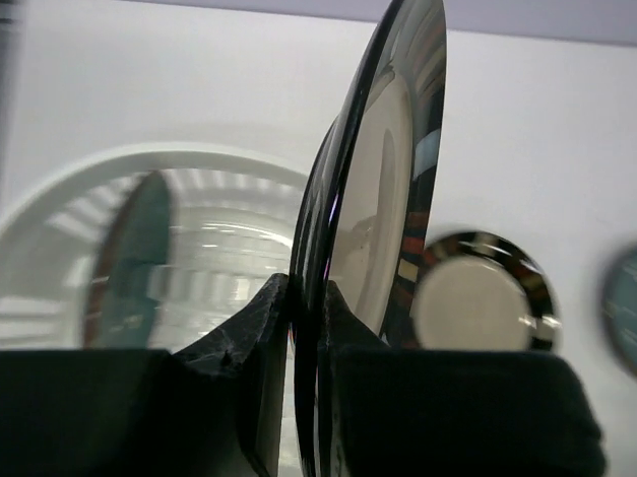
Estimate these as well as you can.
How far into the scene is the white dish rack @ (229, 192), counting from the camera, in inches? 19.6
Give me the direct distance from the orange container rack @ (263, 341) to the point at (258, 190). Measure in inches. No orange container rack in view
